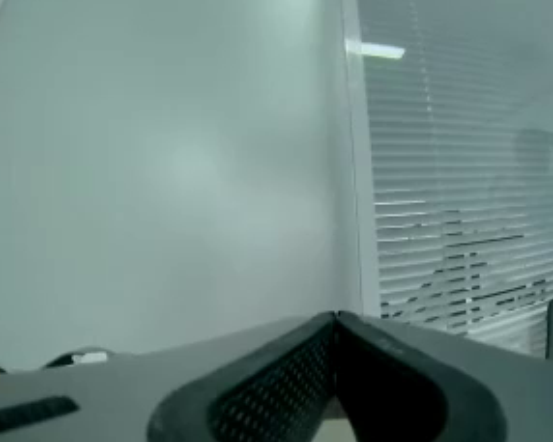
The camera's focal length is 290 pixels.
(1) Depth of pixel (321, 143) from the viewer in m? A rough figure will do.
Solution: 0.51 m
(2) distance camera pixel (113, 107)
Use m. A rough figure will do.
Solution: 0.51 m
(3) Please tell me the depth of pixel (509, 87) as seen from the camera. Use m. A rough figure will do.
Solution: 0.50 m
